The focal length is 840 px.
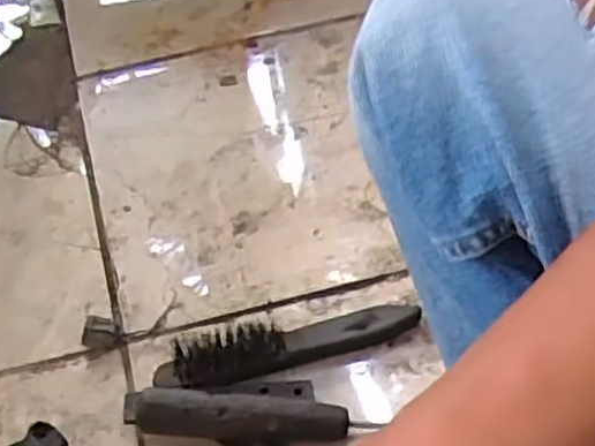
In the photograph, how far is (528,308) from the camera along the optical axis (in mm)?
308

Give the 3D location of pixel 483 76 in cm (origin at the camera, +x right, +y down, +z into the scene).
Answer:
(7.7, -5.9, 35.8)

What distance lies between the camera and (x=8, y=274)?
79.8 centimetres

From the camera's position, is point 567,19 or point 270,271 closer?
point 567,19

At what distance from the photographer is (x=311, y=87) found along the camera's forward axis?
0.995 m

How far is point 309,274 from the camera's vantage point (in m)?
0.800

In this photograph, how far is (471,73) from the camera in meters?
0.361

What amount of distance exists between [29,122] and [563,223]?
74.9cm

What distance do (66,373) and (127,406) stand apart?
2.93 inches

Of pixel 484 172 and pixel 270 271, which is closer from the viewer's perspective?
pixel 484 172

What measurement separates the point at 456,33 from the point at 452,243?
8.8 centimetres

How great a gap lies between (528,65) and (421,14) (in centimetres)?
5.1

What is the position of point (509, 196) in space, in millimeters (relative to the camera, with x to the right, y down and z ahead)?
(89, -10, 359)

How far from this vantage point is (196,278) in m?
0.792

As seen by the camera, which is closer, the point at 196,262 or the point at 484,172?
the point at 484,172

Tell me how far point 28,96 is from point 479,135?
0.751 m

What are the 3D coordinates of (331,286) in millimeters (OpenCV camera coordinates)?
(32, 61, 793)

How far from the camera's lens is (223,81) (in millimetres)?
1011

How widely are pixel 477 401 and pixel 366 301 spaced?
47.8 centimetres

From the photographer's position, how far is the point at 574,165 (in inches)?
13.71

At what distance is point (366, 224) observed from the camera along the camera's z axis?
0.839 m
